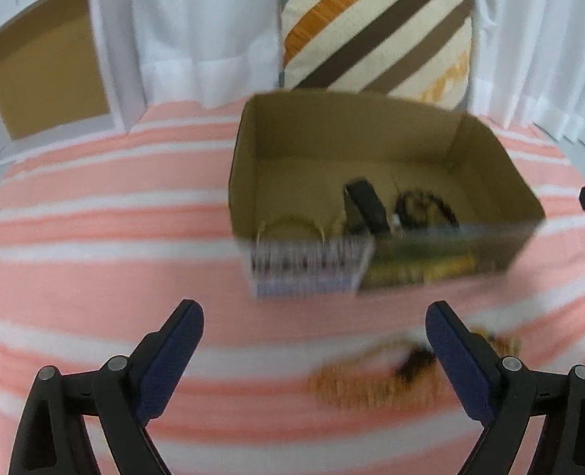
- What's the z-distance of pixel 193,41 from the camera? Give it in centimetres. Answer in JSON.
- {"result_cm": 38.1}
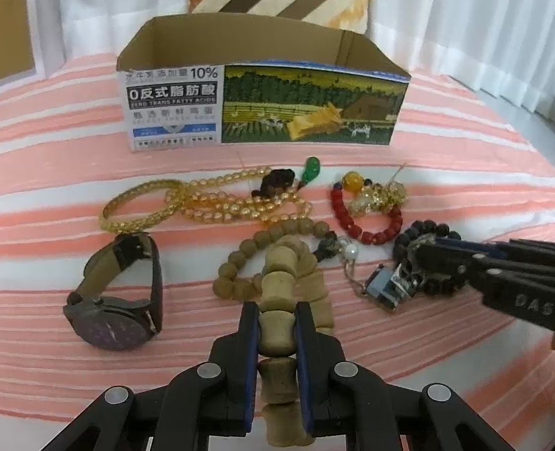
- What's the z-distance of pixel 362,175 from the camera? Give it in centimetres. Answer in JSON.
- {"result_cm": 26.8}
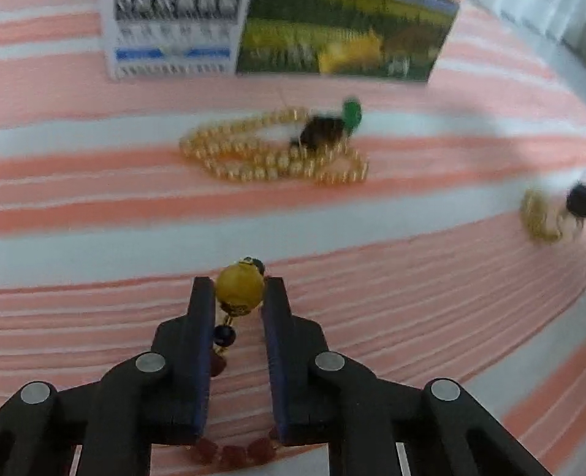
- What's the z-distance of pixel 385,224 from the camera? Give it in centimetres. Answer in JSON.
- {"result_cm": 20.1}
